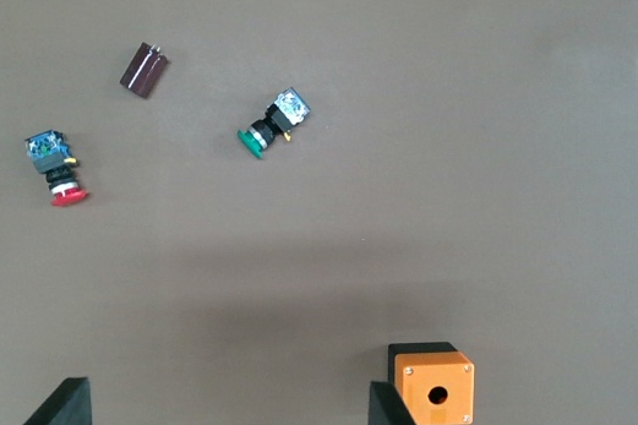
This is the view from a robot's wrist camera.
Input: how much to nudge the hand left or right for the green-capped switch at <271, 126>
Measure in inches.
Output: Probably 0.8 in to the right.
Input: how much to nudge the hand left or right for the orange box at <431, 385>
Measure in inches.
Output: Probably 7.6 in to the right.
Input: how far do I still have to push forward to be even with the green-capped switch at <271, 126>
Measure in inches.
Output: Roughly 14.4 in.
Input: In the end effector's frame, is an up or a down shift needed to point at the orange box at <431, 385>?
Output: It's down in the gripper's frame.
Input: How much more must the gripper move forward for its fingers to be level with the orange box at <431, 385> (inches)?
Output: About 12.9 in along the axis.
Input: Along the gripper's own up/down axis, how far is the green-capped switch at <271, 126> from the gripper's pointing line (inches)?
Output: Target offset 4.6 in up.
